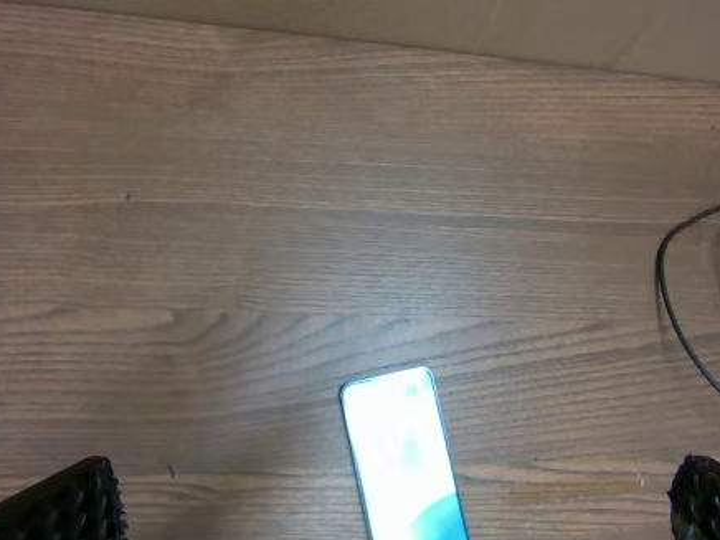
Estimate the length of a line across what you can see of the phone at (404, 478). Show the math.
Physical span ≈ 7.4 cm
Endpoints: (360, 488), (452, 468)
Apparent span = √((452 - 360)² + (488 - 468)²) = 94 px
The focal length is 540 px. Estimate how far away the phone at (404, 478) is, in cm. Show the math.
Distance from the camera = focal length · physical span / apparent span = 540 · 7.4 / 94 = 42.5 cm
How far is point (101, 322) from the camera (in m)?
0.407
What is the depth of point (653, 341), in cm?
48.9
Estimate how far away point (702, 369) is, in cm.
49.1
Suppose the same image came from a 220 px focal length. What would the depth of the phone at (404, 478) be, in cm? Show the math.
Distance from the camera = focal length · physical span / apparent span = 220 · 7.4 / 94 = 17.3 cm
